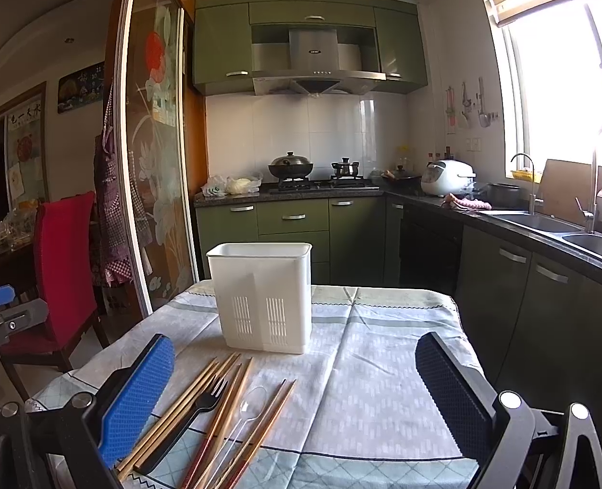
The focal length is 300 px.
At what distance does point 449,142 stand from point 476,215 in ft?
3.720

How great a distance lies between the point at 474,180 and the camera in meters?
1.630

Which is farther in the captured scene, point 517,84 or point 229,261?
point 517,84

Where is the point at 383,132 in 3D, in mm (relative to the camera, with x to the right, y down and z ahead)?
(715, -970, 2365)

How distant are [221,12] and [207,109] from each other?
2.757ft

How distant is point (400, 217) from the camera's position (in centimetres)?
171.7

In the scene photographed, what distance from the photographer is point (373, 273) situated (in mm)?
2102

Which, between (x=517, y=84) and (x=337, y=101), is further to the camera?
(x=337, y=101)

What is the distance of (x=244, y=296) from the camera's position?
0.409m

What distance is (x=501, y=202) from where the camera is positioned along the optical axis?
4.173ft

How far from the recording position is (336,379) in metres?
0.363

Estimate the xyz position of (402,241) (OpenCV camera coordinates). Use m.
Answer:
(0.608, -0.019, 1.701)

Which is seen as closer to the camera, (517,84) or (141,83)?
(141,83)

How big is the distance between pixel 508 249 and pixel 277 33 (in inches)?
84.10

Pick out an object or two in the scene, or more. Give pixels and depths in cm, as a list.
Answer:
- chopsticks (180, 408): 30.6 cm

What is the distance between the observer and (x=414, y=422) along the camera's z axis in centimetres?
27.5

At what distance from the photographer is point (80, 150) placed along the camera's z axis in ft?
6.923

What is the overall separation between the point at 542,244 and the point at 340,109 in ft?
6.591
